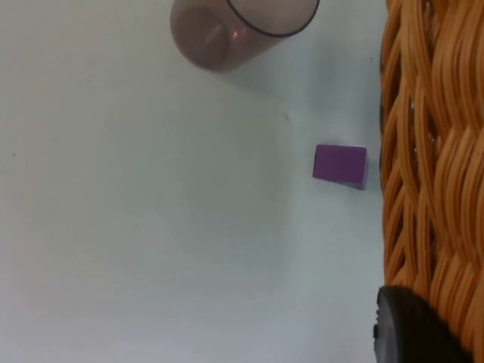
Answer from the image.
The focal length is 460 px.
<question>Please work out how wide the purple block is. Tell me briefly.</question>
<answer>About 3.2 cm, judging by the image.</answer>
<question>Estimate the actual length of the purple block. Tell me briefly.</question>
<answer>It's about 4.5 cm long.</answer>
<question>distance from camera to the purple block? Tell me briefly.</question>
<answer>About 40.4 cm from the camera.</answer>
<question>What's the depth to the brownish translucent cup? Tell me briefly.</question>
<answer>About 30.2 cm.</answer>
